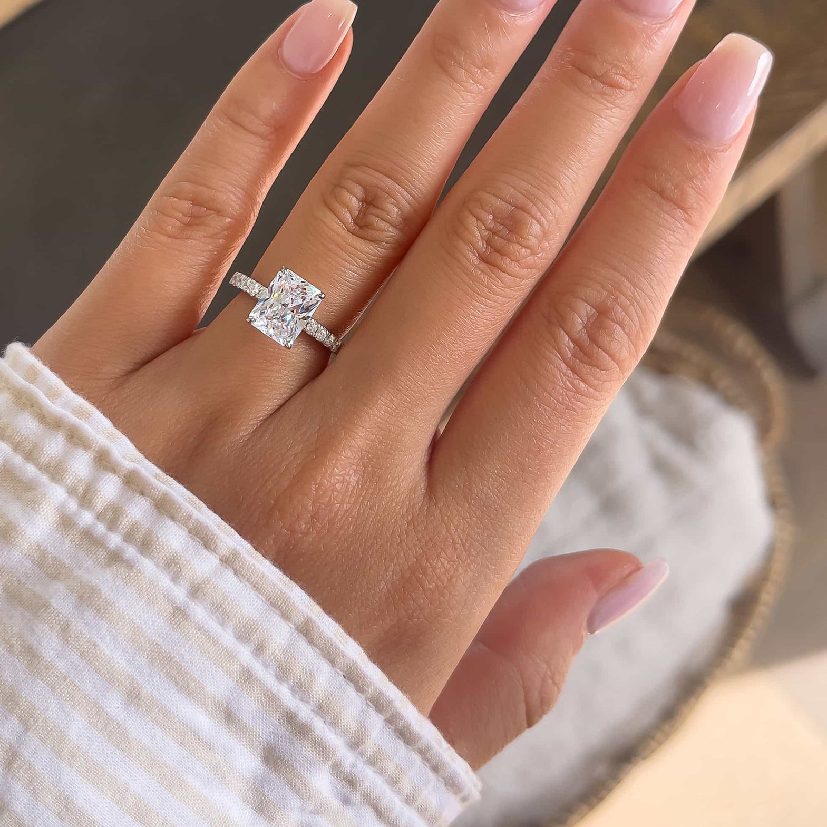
longest extent of the white gold setting at pixel [285, 309] (inches): 0.7
